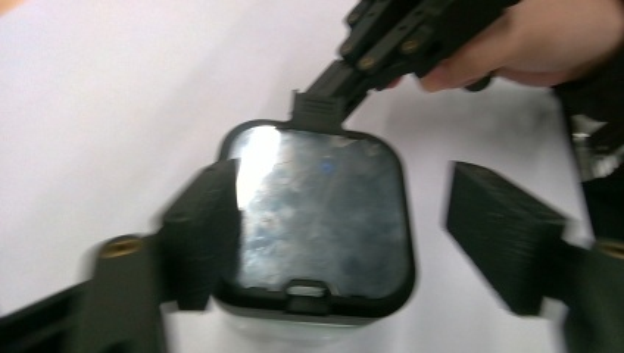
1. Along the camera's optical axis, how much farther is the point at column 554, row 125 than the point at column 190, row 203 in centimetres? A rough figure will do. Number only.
21
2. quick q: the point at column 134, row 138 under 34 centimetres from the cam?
yes
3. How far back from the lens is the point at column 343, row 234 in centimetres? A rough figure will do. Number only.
11
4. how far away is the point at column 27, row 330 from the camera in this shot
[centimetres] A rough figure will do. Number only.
6
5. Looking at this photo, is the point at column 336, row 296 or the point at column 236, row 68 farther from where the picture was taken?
point at column 236, row 68
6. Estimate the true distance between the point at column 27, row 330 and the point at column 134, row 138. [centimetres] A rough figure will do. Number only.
19
